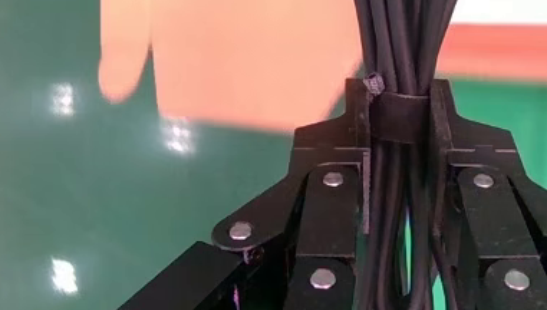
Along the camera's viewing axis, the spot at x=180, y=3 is 435 mm out.
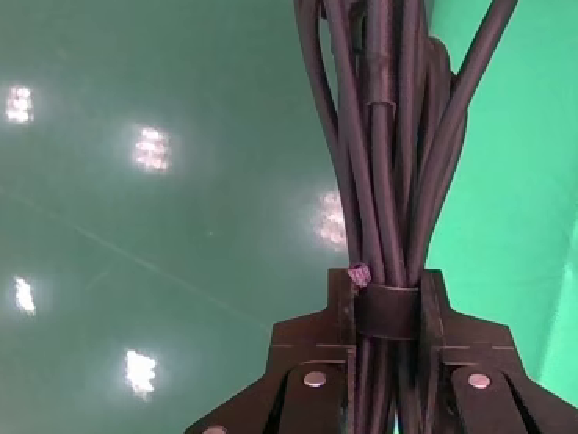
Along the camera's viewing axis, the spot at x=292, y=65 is 481 mm out.
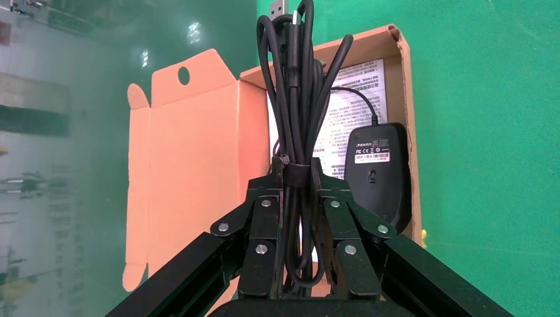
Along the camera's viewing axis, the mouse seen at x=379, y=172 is 245 mm out.
